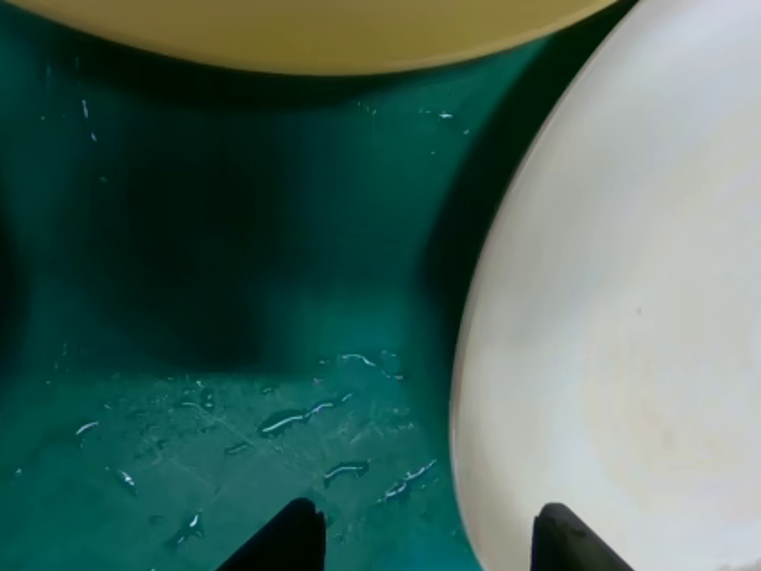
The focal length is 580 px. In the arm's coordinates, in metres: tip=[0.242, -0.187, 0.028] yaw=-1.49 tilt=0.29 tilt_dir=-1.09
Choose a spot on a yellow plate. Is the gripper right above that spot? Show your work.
Yellow plate: at (289, 36)
Going straight down, the gripper lands at: (382, 427)
Gap right in the image ~ -0.015 m
Gap up in the image ~ 0.075 m
Image right, in the arm's axes = (cos(yaw), sin(yaw)) = (cos(-1.49), sin(-1.49)) = (0.081, -0.997)
Image up, in the arm's axes = (-sin(yaw), cos(yaw)) = (0.997, 0.081)
Move = gap right * image right + gap up * image up = -0.015 * (0.081, -0.997) + 0.075 * (0.997, 0.081) = (0.074, 0.021) m
New position = tip + move = (0.242, -0.187) + (0.074, 0.021) = (0.316, -0.166) m
Distance to move = sqrt(0.074**2 + 0.021**2) = 0.077 m
Lined up (within 0.02 m)? 0.077 >= 0.02, so no
